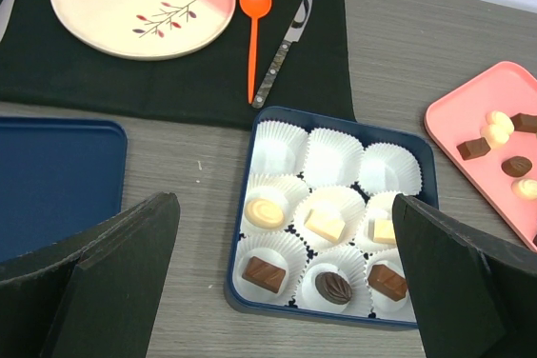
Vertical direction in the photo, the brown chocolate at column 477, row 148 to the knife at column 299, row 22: up.
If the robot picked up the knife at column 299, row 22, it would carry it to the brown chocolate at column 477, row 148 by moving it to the right in the frame.
